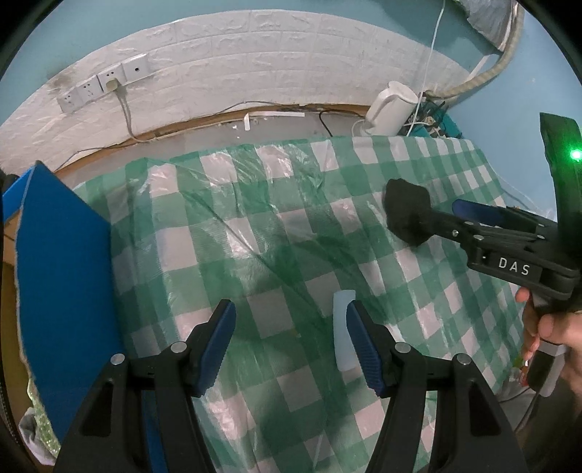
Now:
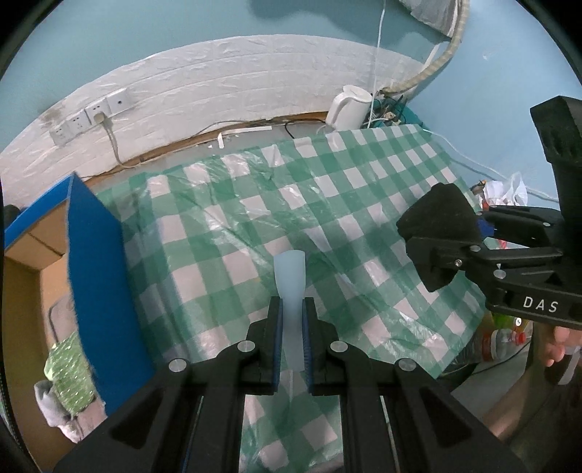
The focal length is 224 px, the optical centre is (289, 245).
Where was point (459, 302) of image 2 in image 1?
[494, 355]
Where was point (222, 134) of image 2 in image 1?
[249, 114]
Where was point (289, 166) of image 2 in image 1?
[344, 173]
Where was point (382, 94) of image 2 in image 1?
[424, 96]
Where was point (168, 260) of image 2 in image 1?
[169, 298]
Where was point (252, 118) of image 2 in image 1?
[284, 101]
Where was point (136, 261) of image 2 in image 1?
[126, 287]
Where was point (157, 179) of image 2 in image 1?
[161, 170]
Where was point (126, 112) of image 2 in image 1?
[143, 81]
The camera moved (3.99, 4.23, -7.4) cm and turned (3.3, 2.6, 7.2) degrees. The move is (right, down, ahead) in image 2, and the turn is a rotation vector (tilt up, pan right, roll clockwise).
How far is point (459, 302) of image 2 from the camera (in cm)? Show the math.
In image 1: (494, 355)
Lens distortion: too large to triangulate
Estimated depth: about 26.5 cm
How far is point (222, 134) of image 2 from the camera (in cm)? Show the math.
In image 1: (249, 114)
Lens distortion: too large to triangulate
Estimated depth: about 79.1 cm
